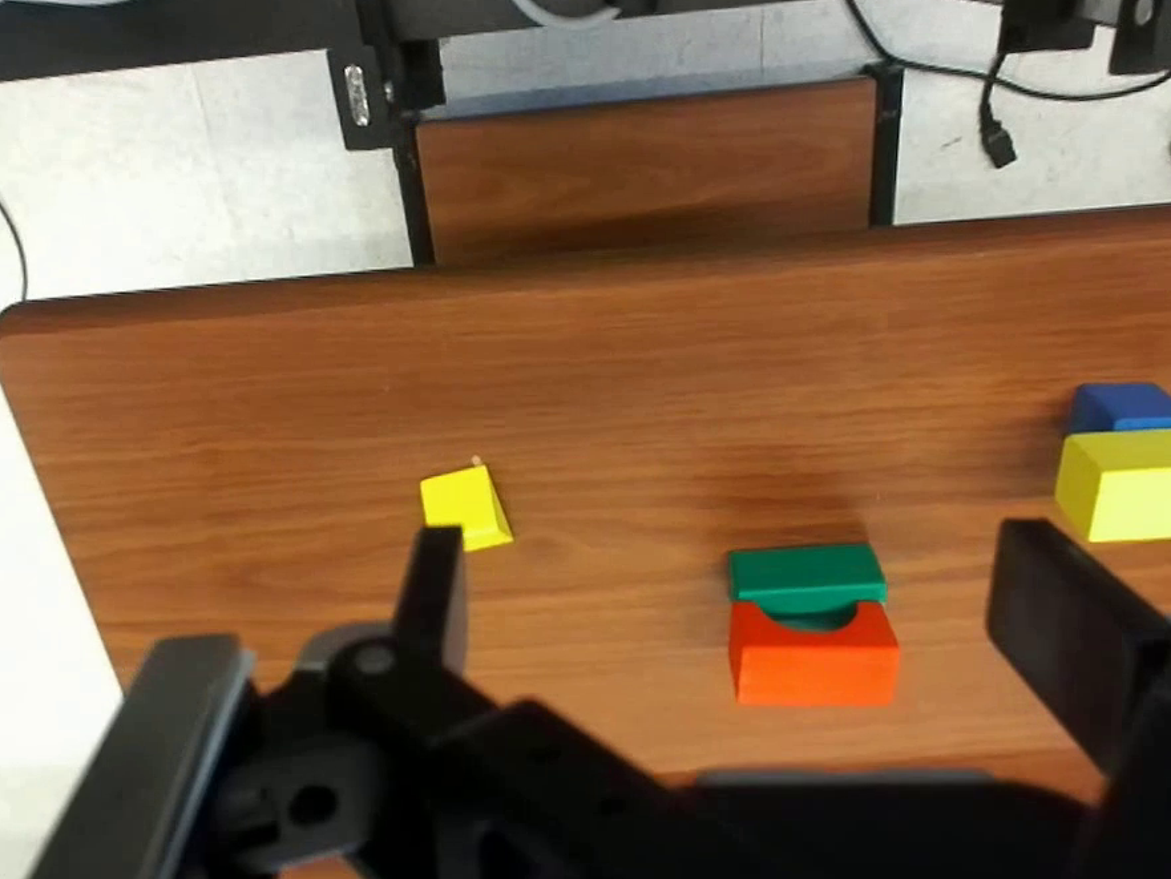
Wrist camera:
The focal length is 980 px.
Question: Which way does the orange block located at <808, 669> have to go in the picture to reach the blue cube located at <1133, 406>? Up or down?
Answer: up

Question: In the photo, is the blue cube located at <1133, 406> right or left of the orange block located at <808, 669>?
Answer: right

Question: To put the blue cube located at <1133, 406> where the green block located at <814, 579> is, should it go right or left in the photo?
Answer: left

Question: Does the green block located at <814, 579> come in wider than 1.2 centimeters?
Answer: yes

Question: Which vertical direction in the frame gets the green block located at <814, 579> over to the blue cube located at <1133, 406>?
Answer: up

